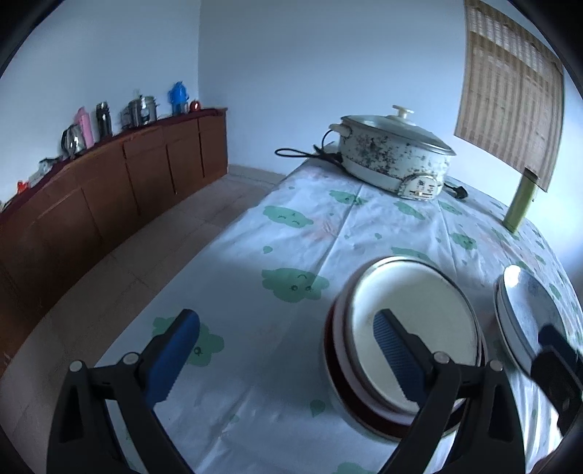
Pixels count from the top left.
the point at column 349, row 362 depth value ... 9.4 centimetres
the point at column 176, row 164 depth value ... 170.1 centimetres
more remote of the point at column 267, row 377 and the point at column 338, row 255 ... The point at column 338, row 255
